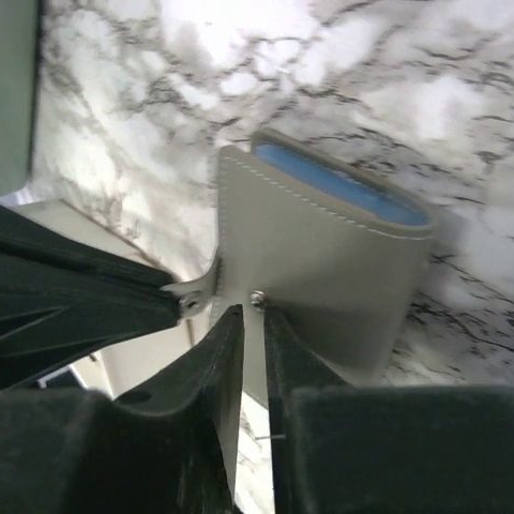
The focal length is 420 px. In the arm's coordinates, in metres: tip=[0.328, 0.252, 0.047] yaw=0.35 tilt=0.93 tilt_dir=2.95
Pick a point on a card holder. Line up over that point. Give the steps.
Card holder: at (323, 240)
Where the gripper would land: (317, 285)
Error right in the image ≈ 0.027 m
Error up in the image ≈ 0.035 m
Image right, in the arm's axes = (cos(yaw), sin(yaw)) = (cos(0.35), sin(0.35)) = (0.939, 0.343)
Image up, in the arm's axes = (-sin(yaw), cos(yaw)) = (-0.343, 0.939)
Move = error right · image right + error up · image up = 0.027 · (0.939, 0.343) + 0.035 · (-0.343, 0.939) = (0.013, 0.042) m
Target = tip + move = (0.328, 0.252) + (0.013, 0.042) = (0.341, 0.294) m
Distance to move = √(0.013² + 0.042²) = 0.044 m
Lined up before the move (within 0.02 m)? 0.044 ≥ 0.02, so no
